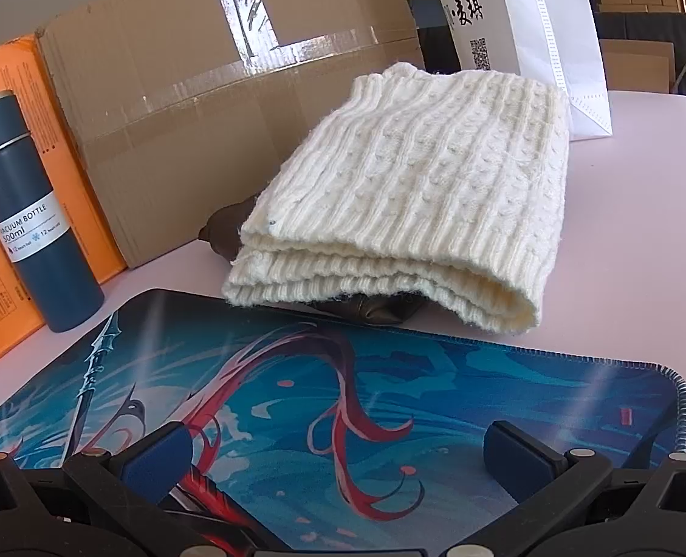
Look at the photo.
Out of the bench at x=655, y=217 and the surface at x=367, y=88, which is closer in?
the bench at x=655, y=217
